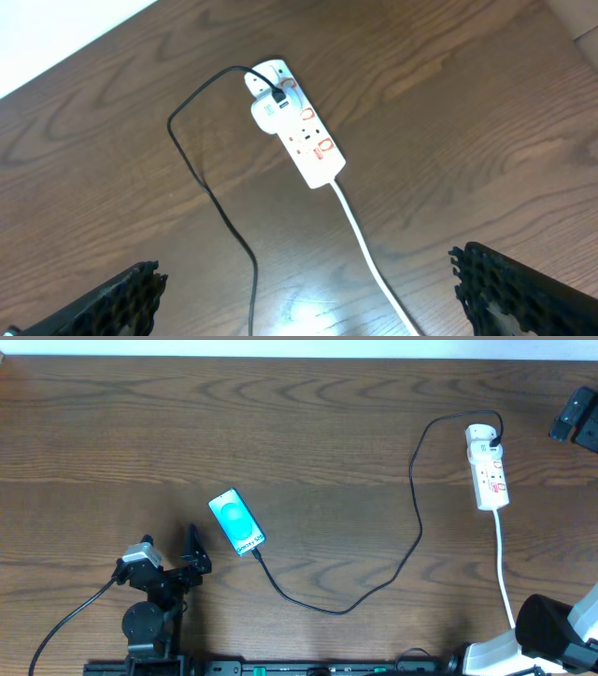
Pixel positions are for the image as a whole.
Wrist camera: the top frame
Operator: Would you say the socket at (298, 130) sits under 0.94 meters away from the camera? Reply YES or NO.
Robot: YES
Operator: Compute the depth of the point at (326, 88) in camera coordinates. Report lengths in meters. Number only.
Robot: 0.473
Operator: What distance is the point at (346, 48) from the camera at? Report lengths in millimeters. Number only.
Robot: 473
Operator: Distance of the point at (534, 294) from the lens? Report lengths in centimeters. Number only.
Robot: 6.1
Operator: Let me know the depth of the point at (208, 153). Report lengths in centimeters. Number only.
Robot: 48.6
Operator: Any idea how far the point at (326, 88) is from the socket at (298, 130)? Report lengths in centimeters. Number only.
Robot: 8.8
